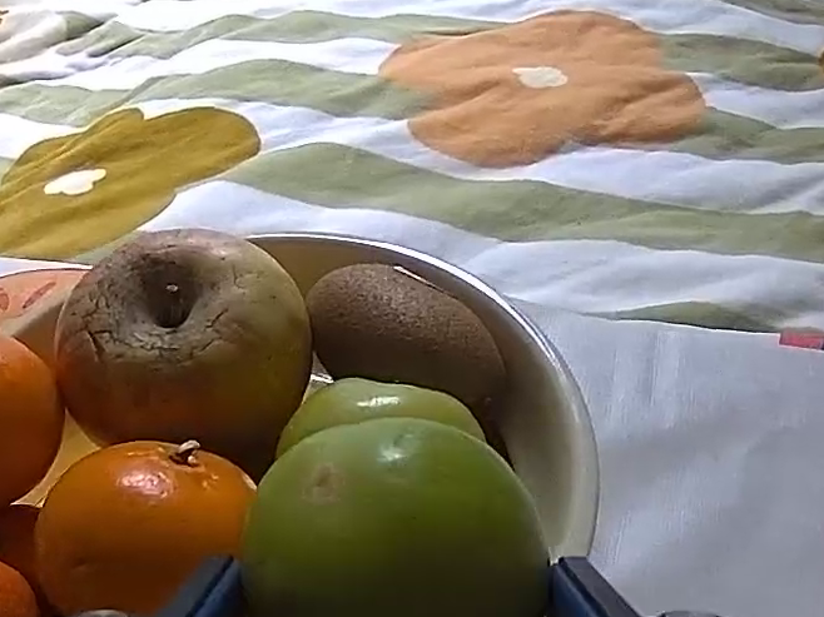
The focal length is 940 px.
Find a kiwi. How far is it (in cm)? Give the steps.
Location: (378, 322)
Opposite edges: (307, 305), (503, 359)
Apparent size = √((503 - 307)² + (359 - 305)²) = 203 px
Physical size ≈ 5.7 cm
Depth = focal length × physical size / apparent size = 940 × 5.7 / 203 = 26.4 cm
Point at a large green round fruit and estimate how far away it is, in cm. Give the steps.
Location: (392, 542)
Opposite edges: (246, 598), (546, 548)
Apparent size = √((546 - 246)² + (598 - 548)²) = 304 px
Physical size ≈ 4.3 cm
Depth = focal length × physical size / apparent size = 940 × 4.3 / 304 = 13.3 cm
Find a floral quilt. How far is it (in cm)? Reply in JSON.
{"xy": [678, 113], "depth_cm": 74.0}
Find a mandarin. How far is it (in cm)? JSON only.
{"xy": [122, 531], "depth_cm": 20.3}
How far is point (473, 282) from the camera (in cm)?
28.4
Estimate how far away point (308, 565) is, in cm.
12.5
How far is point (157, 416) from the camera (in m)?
0.23
